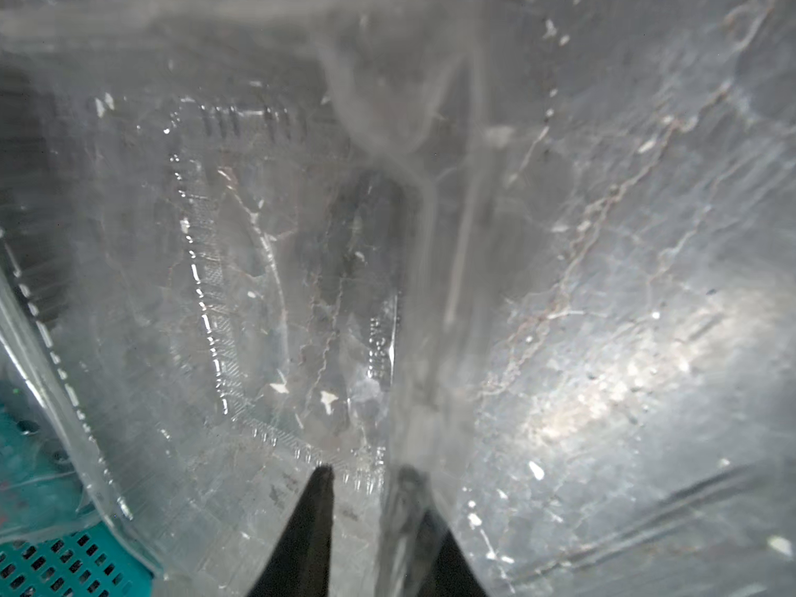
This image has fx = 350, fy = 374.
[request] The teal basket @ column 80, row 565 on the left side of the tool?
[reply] Yes.
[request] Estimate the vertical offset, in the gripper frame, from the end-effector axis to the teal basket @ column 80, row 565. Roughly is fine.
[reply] 23 cm down.
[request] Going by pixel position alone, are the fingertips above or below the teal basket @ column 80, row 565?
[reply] Above.
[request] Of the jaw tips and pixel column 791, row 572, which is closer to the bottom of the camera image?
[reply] Pixel column 791, row 572.
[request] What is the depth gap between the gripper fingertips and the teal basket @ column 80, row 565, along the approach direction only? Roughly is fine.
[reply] 9 cm.
